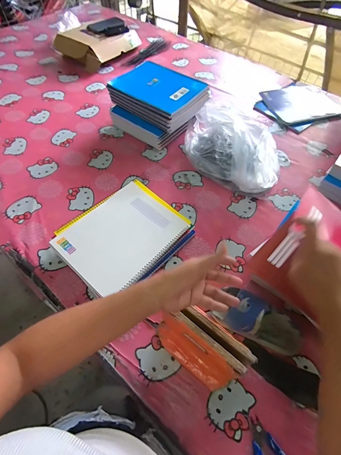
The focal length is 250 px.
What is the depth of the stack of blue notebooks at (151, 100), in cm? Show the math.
Opposite edges: (107, 82), (188, 125)
Physical span ≈ 29.4 cm
Span in the image = sqrt((188 - 107)^2 + (125 - 82)^2) = 92 px
Distance from the camera = focal length * physical span / span in the image = 250 * 29.4 / 92 = 79.9 cm
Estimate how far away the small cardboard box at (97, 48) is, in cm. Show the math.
Opposite edges: (58, 52), (135, 30)
Physical span ≈ 35.0 cm
Span in the image = sqrt((135 - 58)^2 + (52 - 30)^2) = 80 px
Distance from the camera = focal length * physical span / span in the image = 250 * 35.0 / 80 = 109.4 cm
